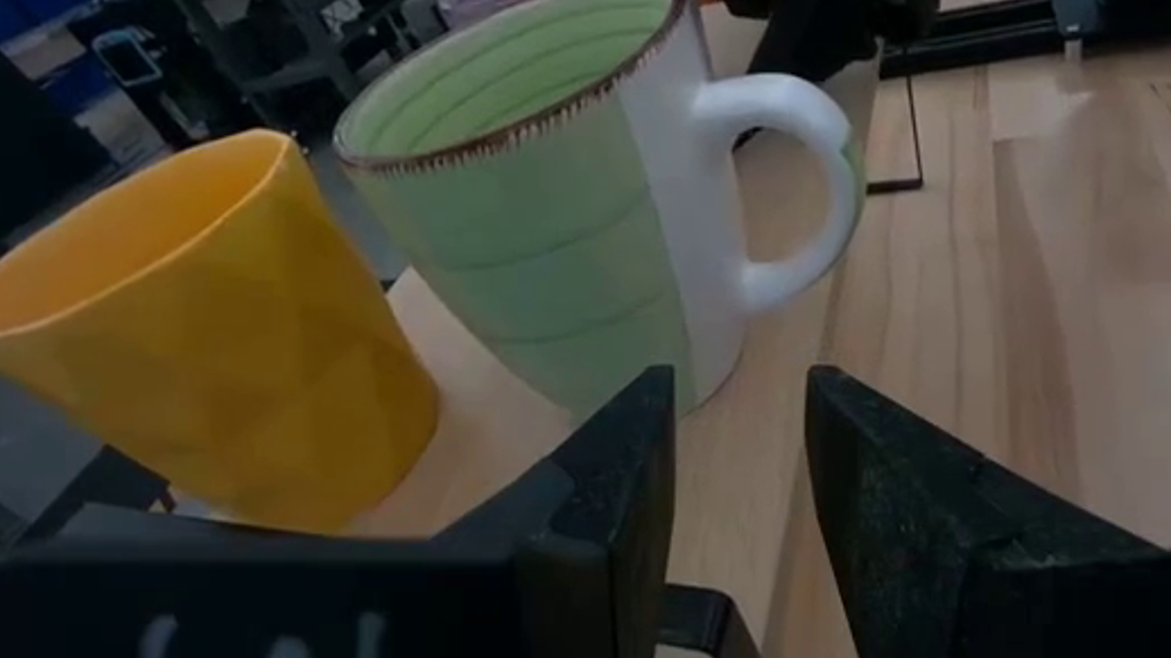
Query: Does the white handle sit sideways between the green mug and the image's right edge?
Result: Yes.
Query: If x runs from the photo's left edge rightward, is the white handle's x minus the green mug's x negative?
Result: No.
